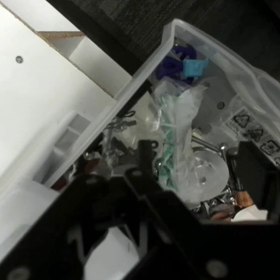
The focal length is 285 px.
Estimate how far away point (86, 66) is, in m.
0.60
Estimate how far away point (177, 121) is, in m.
0.21
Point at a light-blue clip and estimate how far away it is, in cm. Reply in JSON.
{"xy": [194, 67], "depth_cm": 19.3}
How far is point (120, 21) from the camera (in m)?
1.03
